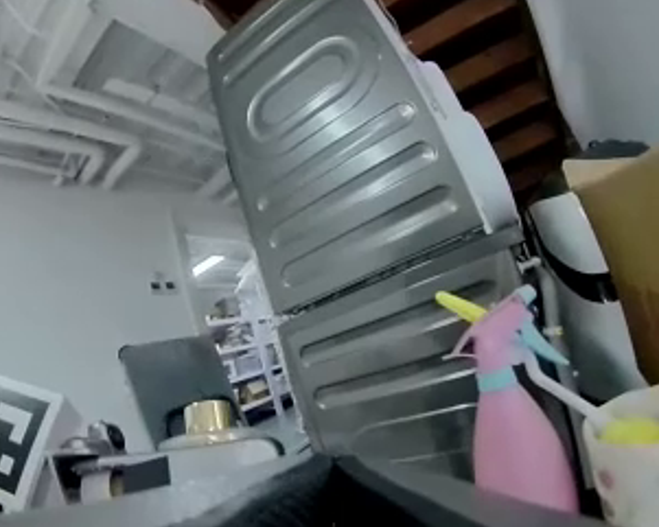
In this picture, how far from the camera is the spot at <550, 97>? (Unit: centimetres)
163
In this picture, how far from the camera is the spot at <193, 121>? (Unit: centimetres)
197
In this picture, how far from the camera is the spot at <502, 73>? (Unit: centimetres)
156
In this picture, how far from the camera is the spot at <230, 394>? (Unit: centimetres)
197
In this picture, how far from the camera is the spot at <447, 453>? (Unit: centimetres)
53
In this picture, how far from the camera is the spot at <340, 272>? (Unit: centimetres)
66
Camera-to-spot at <110, 346> range? (Unit: centimetres)
167
